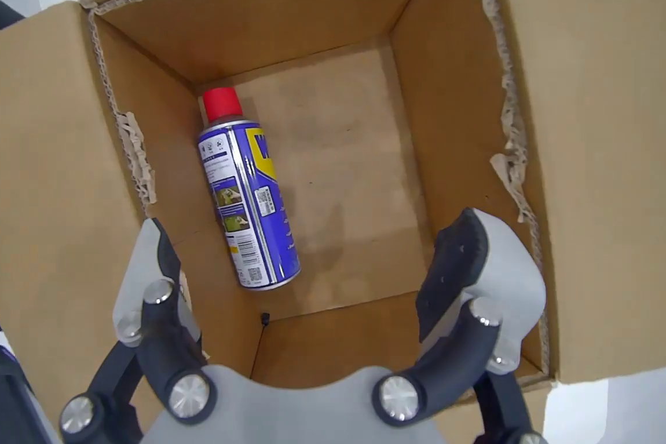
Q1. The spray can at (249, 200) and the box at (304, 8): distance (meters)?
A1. 0.159 meters

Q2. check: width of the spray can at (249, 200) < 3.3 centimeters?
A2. no

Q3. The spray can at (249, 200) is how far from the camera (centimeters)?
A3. 24.9 centimeters

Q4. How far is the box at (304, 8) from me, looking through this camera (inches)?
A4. 8.0 inches

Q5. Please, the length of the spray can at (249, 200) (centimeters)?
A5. 19.2 centimeters

